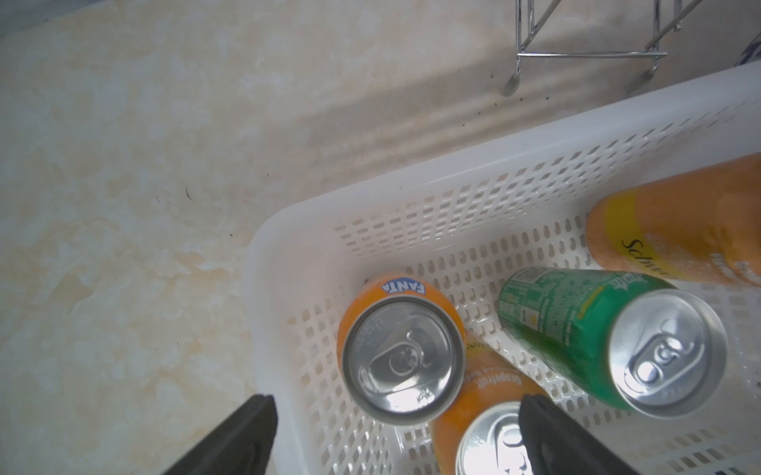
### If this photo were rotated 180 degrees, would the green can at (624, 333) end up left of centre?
yes

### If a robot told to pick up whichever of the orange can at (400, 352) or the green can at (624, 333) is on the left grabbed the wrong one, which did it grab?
the green can

